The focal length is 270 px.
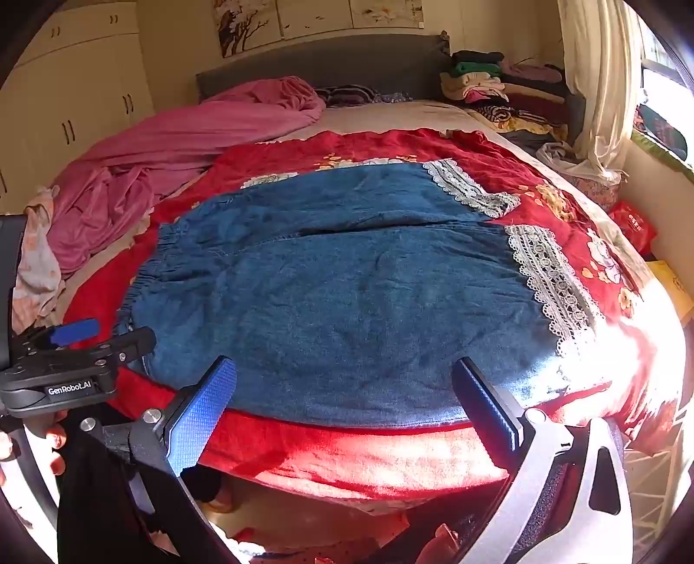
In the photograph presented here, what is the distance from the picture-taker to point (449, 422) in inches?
5.96

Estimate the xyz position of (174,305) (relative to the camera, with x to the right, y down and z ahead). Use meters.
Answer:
(-0.181, 0.021, 0.243)

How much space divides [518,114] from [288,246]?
178.0 centimetres

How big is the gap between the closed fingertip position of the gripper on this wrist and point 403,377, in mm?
65

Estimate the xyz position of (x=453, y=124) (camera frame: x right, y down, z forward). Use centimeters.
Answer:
(43.4, -64.3, 85.7)

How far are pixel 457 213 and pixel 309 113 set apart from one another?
40.98 inches

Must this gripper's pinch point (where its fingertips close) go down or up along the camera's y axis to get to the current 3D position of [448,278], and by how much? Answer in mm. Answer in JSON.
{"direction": "up", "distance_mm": 43}

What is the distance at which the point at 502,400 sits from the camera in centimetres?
7.1

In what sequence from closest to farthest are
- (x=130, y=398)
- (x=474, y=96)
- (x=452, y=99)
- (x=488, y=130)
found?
(x=130, y=398) → (x=488, y=130) → (x=474, y=96) → (x=452, y=99)

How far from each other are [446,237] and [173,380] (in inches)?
11.78

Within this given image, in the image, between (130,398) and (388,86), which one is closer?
(130,398)

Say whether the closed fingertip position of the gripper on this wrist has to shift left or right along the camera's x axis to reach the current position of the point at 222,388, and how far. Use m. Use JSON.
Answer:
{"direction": "left", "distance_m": 0.051}

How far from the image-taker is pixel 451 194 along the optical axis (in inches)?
14.33

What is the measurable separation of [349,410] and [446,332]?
92mm

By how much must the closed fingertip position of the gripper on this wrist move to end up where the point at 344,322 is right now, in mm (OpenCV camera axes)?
(-1, -7, 81)

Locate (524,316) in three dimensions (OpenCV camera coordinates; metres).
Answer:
(0.149, 0.026, 0.184)

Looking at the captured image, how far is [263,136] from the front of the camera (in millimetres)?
820

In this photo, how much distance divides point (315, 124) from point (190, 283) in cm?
105.7

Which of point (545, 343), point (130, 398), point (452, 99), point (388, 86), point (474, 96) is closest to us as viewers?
point (545, 343)

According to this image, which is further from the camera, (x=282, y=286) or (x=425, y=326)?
(x=282, y=286)

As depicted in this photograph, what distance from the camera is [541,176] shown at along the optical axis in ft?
1.318

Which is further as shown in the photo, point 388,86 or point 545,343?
point 388,86

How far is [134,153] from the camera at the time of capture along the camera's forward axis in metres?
0.521

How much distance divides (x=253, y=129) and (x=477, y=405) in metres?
0.984

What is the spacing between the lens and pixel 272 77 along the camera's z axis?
1608mm

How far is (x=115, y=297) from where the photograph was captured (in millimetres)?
283

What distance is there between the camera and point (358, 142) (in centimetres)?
61.2
